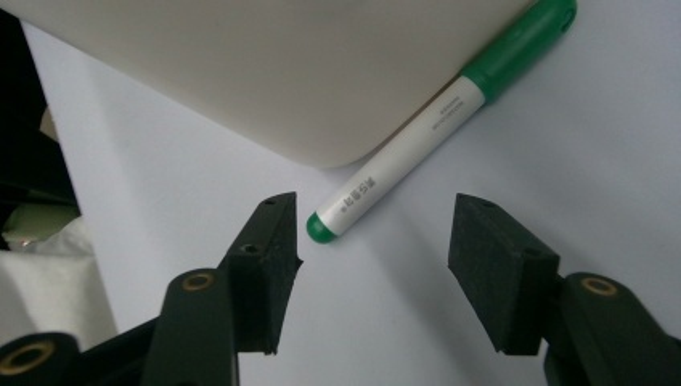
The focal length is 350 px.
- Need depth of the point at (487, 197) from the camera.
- Estimated at 13.6 cm.
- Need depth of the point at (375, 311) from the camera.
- Estimated at 14.3 cm.
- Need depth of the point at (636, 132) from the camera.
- Estimated at 12.1 cm.
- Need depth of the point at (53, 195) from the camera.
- Estimated at 46.0 cm.
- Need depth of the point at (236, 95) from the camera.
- Estimated at 8.9 cm.
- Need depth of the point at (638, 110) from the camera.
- Estimated at 12.2 cm.
